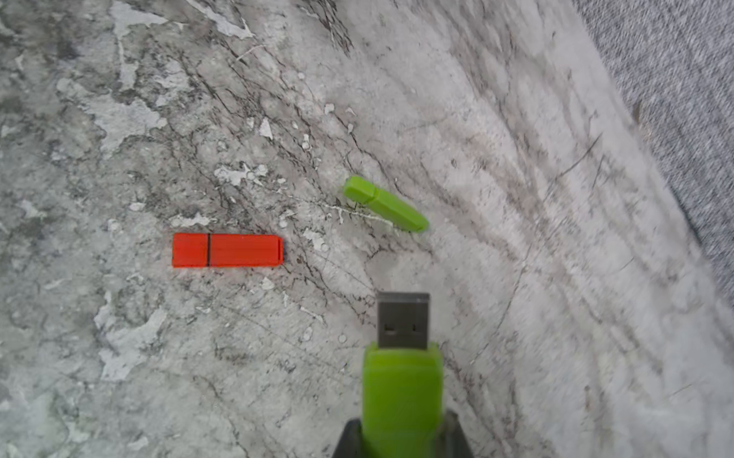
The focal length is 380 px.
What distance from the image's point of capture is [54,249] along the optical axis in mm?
197

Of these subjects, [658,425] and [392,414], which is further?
[658,425]

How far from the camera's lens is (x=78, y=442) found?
0.605 ft

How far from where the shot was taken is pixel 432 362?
3.34 inches

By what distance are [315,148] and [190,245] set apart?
0.323ft

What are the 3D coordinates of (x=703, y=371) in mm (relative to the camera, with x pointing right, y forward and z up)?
(392, 404, -155)

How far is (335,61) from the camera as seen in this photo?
0.945 feet

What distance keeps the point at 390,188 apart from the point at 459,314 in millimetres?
104

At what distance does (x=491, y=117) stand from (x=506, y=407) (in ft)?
0.773

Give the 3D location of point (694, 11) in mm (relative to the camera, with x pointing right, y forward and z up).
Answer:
(362, 381, 224)

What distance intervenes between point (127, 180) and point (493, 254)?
25.6 cm

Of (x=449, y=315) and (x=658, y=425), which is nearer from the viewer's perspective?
(x=449, y=315)

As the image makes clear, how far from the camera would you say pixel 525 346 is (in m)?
0.303

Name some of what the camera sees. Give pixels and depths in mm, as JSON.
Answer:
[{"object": "cover", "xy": [190, 250], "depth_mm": 215}, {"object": "usb drive", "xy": [244, 250], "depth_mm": 224}, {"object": "bare metal plug", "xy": [404, 319], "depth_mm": 89}, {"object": "green drive", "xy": [402, 408], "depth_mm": 85}]

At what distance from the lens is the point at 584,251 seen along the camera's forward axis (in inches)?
14.20

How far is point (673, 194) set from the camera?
0.462m

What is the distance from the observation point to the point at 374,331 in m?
0.253

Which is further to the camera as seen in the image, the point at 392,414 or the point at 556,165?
the point at 556,165
